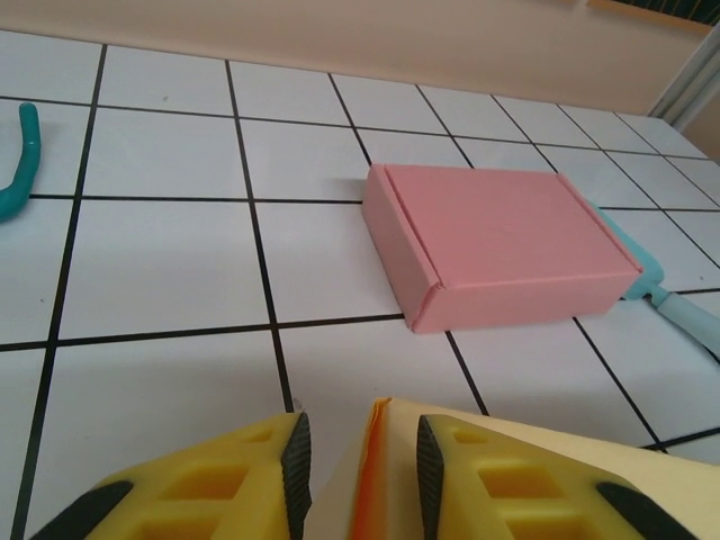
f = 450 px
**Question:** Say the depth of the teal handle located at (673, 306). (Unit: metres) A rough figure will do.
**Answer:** 0.32 meters

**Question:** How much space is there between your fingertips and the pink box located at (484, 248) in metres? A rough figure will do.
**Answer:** 0.18 meters

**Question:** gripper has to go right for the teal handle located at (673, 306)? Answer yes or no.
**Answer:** yes

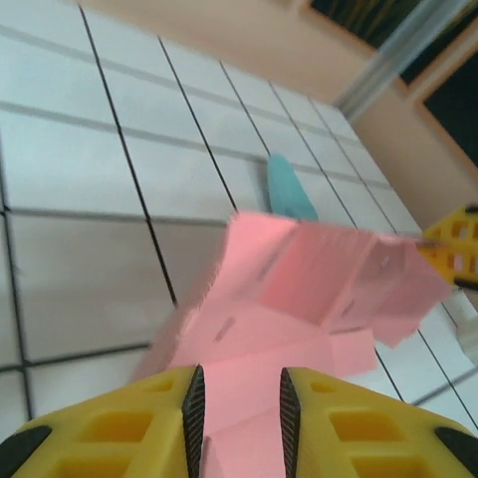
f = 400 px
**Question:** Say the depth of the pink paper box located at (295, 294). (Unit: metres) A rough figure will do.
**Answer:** 0.19 meters

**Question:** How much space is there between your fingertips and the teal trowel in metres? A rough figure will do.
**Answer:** 0.34 meters

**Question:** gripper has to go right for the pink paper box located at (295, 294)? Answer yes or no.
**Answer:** yes

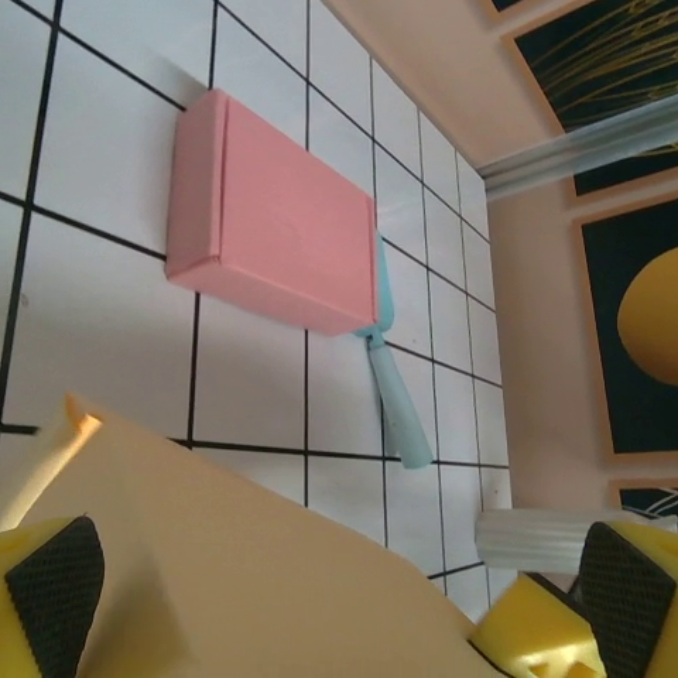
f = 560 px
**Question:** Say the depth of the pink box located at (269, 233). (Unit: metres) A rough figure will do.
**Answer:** 0.32 meters

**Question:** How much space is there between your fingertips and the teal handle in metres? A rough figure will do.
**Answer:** 0.36 meters

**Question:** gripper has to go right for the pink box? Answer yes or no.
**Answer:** no

